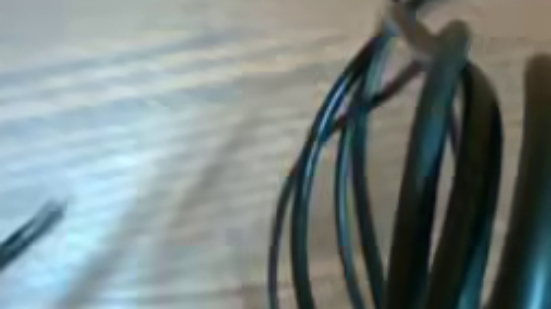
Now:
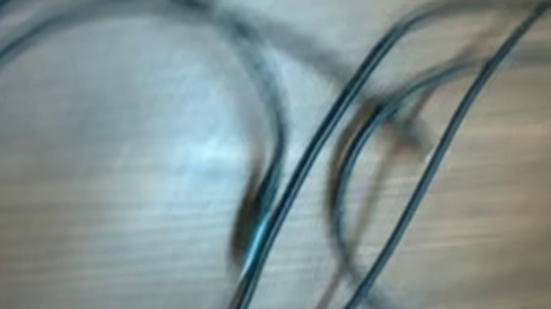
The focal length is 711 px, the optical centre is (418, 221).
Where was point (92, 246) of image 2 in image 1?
out of view
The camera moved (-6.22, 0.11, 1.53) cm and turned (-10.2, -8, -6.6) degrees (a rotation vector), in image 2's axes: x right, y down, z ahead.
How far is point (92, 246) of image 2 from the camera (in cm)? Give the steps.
In image 1: out of view, so can't triangulate
Depth by eye ≈ 26.8 cm
